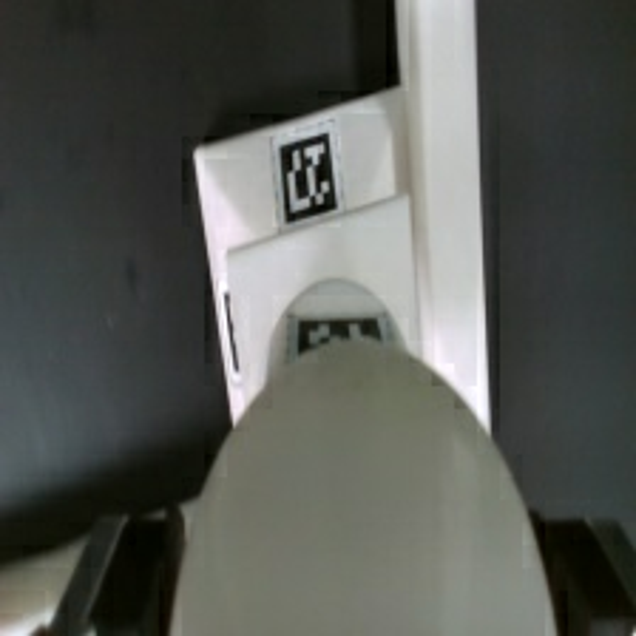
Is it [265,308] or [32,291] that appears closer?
[265,308]

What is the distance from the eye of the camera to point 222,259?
7.16 inches

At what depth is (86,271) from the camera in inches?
7.52

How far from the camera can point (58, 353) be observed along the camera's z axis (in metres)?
0.195

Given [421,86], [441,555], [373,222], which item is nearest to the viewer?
[441,555]

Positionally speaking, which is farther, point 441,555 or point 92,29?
point 92,29

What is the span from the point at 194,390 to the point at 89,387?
0.148ft

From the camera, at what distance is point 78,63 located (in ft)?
0.586

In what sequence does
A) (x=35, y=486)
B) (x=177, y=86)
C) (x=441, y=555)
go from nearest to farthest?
(x=441, y=555)
(x=177, y=86)
(x=35, y=486)

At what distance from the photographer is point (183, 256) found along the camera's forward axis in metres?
0.194

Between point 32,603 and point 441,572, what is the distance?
0.191m

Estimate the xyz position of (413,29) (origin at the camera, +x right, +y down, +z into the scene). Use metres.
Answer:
(0.033, -0.058, 0.164)

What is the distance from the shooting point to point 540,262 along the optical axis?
0.208 metres

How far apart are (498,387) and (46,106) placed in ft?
0.685

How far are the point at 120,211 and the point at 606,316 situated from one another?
22.3 centimetres

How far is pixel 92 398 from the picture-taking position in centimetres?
20.0

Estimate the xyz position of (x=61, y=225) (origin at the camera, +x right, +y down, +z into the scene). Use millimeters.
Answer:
(-109, -20, 187)

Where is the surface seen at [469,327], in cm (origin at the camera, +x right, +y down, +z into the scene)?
(5.8, 0.3, 17.7)

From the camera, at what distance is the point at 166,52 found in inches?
7.12

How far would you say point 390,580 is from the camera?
65 millimetres

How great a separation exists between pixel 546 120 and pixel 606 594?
15.2 centimetres

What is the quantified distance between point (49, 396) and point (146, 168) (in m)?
0.072

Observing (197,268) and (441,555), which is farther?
(197,268)
